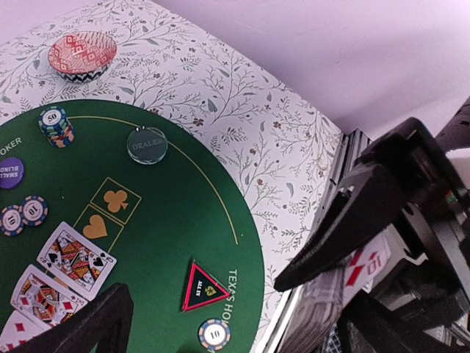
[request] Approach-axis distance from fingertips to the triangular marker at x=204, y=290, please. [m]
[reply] Roughly 0.133 meters
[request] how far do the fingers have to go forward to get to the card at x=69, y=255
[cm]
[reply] Roughly 11.1 centimeters
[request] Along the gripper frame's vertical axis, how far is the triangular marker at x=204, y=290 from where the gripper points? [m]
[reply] Down by 0.166 meters
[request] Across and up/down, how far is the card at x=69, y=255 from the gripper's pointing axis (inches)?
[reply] Left by 7.5 inches, down by 4.0 inches
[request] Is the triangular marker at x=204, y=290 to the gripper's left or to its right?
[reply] Left
